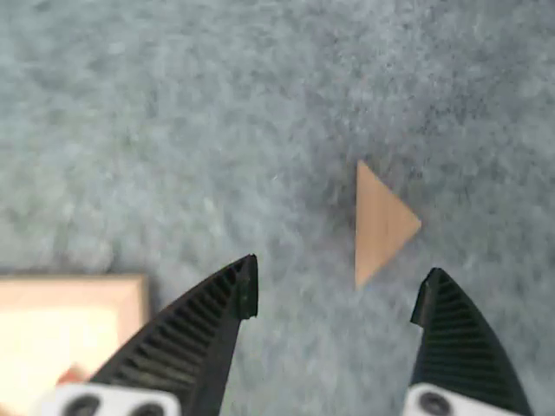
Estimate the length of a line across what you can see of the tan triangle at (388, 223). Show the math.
Real size ≈ 2.5 cm
Edges: (356, 223), (421, 224)
Size in the image = sqrt((421 - 356)^2 + (224 - 223)^2) = 65 px
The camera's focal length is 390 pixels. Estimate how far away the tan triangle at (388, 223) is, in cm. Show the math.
Distance from the camera = focal length * real size / size in the image = 390 * 2.5 / 65 = 15.0 cm
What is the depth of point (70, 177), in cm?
15.8
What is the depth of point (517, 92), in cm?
15.7
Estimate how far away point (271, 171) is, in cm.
15.9
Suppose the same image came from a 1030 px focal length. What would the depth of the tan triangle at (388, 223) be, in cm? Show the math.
Distance from the camera = focal length * real size / size in the image = 1030 * 2.5 / 65 = 39.6 cm
